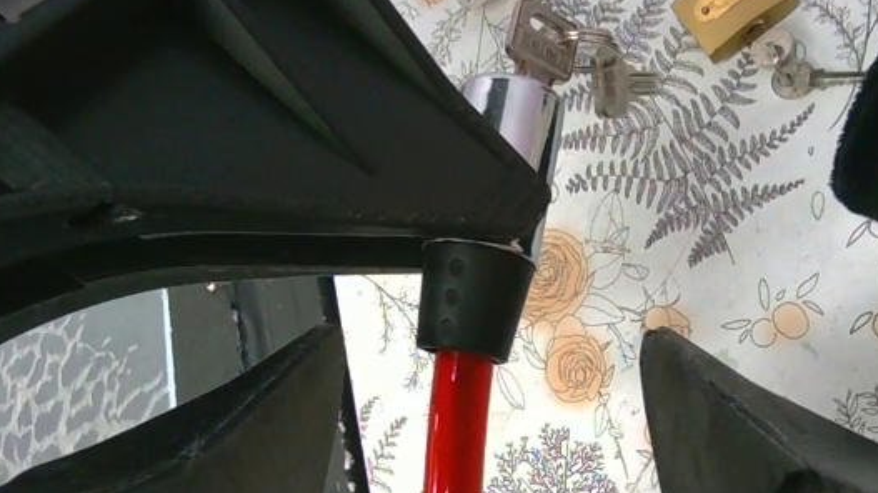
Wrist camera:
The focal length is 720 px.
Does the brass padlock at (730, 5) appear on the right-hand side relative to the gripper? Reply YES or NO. YES
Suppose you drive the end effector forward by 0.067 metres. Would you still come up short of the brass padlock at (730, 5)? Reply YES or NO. YES
